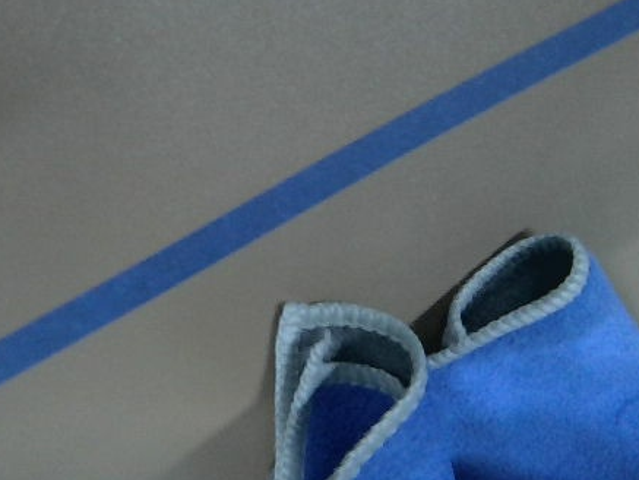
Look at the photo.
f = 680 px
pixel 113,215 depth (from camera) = 14.8 cm
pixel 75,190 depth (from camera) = 14.3 cm
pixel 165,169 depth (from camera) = 14.9 cm
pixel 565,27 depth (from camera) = 17.7 cm
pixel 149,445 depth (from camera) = 17.4 cm
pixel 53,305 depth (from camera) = 15.0 cm
